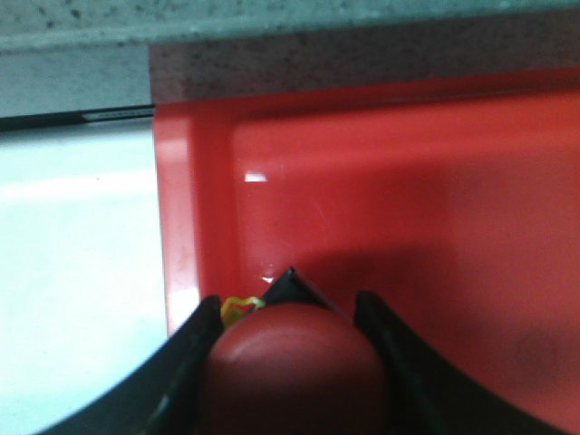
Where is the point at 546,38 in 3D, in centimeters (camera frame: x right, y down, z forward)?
(6.4, -4.2, 11.2)

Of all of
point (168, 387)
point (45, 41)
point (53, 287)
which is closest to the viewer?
point (168, 387)

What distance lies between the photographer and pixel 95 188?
185 mm

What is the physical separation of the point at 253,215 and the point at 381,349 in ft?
0.338

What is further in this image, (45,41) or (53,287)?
(53,287)

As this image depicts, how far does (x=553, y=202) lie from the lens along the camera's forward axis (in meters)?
0.186

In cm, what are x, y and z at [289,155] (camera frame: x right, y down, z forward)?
(0.1, -2.1, 18.5)

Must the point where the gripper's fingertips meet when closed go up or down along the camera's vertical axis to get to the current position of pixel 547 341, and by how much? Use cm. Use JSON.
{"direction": "down", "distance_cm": 2.1}

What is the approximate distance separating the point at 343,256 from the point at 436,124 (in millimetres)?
67

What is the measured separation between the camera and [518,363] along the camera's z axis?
0.583ft

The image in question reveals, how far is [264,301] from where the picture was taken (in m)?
0.138

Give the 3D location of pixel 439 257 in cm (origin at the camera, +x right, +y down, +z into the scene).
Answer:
(6.2, 2.1, 18.2)

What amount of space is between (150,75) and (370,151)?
0.335 feet

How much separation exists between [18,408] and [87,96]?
13.2 centimetres

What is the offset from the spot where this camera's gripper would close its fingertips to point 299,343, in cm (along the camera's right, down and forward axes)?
(-0.1, -0.6, -3.0)

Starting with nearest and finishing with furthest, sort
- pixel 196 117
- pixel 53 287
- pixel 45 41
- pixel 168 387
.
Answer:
1. pixel 168 387
2. pixel 45 41
3. pixel 196 117
4. pixel 53 287

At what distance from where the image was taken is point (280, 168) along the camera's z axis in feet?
0.606

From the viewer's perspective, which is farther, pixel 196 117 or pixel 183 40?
pixel 196 117

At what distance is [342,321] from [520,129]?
0.141 m

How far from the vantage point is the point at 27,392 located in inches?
6.96

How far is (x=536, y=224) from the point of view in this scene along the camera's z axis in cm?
18.4

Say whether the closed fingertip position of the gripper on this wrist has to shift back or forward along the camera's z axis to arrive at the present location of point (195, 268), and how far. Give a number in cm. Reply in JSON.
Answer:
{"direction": "forward", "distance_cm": 3.5}

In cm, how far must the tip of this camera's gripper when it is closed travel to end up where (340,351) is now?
3.1

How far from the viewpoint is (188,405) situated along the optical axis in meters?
0.075

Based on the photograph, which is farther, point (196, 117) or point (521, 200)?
point (521, 200)

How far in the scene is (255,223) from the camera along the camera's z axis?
0.182 meters
